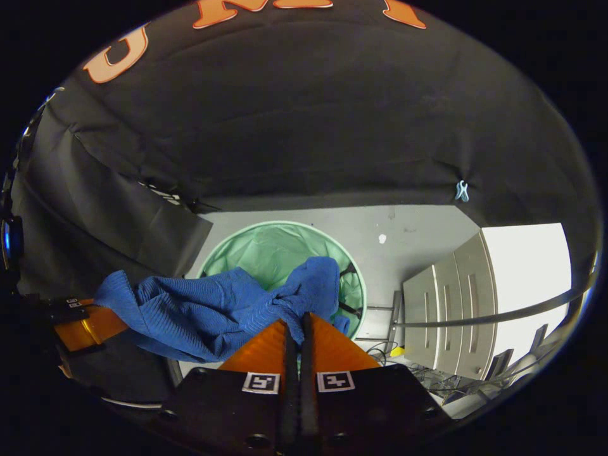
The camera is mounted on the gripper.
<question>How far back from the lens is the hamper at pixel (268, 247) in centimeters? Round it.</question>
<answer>60 centimeters.</answer>
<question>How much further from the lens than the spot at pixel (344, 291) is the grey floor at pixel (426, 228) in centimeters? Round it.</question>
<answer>53 centimeters.</answer>
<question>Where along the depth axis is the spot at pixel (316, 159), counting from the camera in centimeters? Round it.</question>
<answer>79 centimeters.</answer>
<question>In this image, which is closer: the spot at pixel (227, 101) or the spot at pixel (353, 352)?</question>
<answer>The spot at pixel (353, 352).</answer>
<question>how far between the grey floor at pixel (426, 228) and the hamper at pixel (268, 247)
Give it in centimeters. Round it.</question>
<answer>88 centimeters.</answer>
